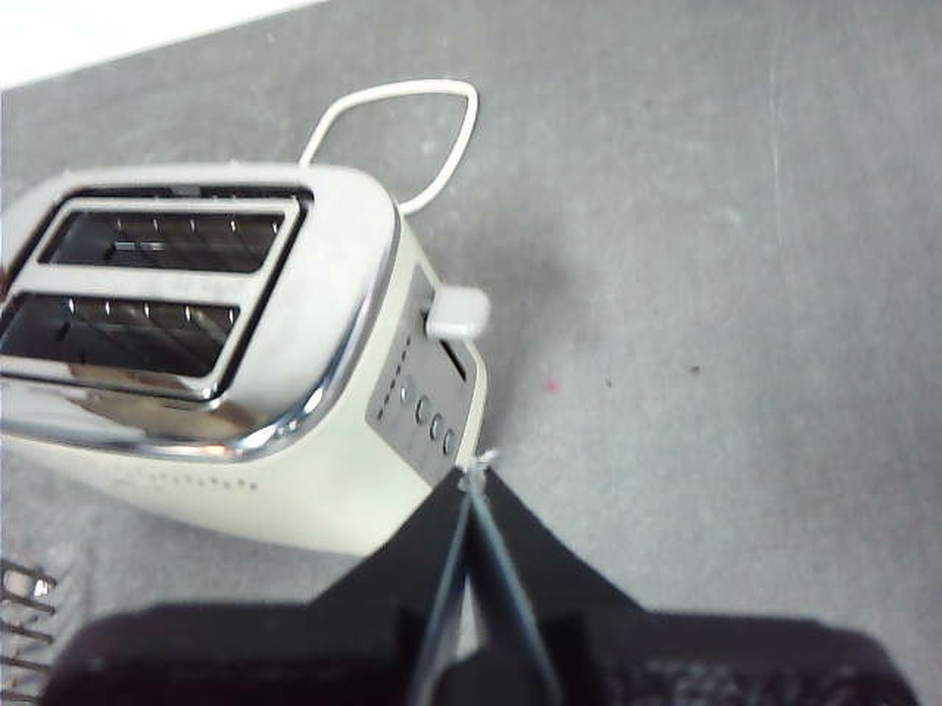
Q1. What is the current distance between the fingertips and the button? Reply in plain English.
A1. 7.6 in from the fingertips.

